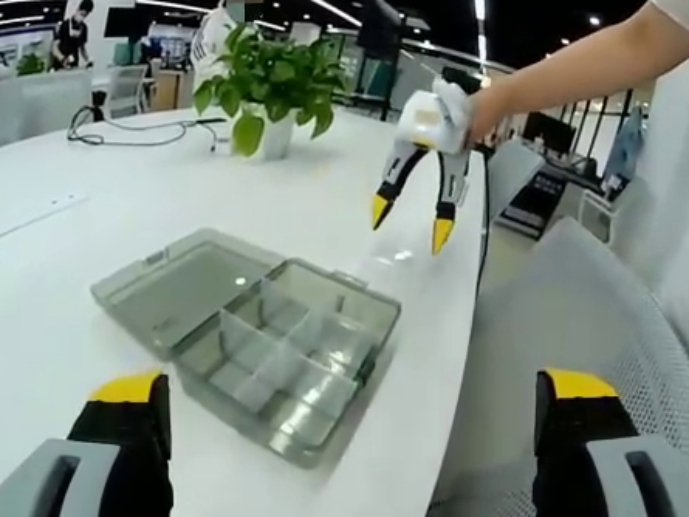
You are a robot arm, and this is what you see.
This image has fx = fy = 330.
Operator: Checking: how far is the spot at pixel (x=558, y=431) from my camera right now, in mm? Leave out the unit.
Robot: 66
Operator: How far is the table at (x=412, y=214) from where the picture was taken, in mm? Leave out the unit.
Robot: 592
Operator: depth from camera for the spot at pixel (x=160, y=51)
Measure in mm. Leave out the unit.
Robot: 3843
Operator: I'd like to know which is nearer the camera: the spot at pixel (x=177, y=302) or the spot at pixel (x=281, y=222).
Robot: spot at pixel (x=177, y=302)
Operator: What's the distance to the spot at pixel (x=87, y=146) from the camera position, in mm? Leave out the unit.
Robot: 587
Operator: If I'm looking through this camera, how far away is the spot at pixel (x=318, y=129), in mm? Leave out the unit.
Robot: 683
